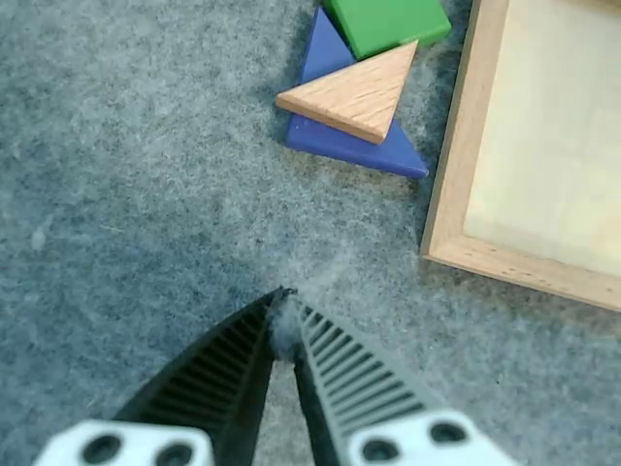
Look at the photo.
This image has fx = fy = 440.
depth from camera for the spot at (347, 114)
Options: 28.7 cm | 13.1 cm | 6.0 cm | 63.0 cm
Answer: 13.1 cm
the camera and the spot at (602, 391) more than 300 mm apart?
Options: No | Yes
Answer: No
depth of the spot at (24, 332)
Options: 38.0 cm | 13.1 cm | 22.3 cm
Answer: 13.1 cm
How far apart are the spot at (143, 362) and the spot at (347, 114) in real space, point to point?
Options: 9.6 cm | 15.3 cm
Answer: 9.6 cm
